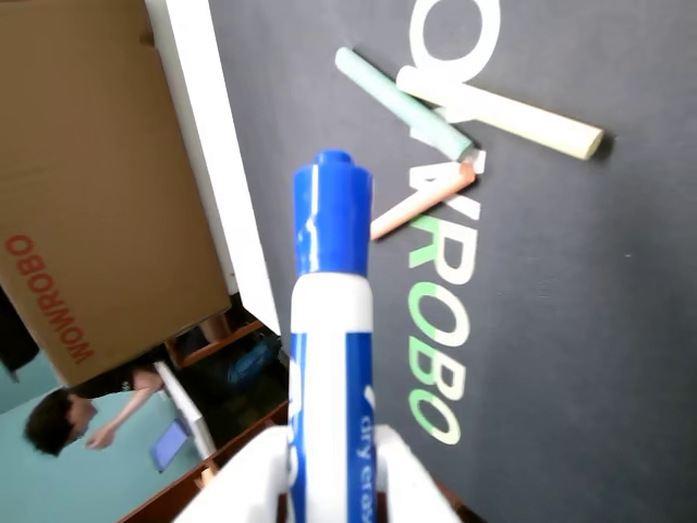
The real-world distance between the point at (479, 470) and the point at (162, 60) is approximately 478mm.
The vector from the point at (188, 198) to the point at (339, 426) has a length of 448mm.
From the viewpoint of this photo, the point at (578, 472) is 176mm away.
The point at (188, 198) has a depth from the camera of 471mm.
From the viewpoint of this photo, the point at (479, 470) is 233mm away.
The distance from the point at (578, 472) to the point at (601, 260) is 108mm.
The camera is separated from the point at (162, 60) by 407mm.
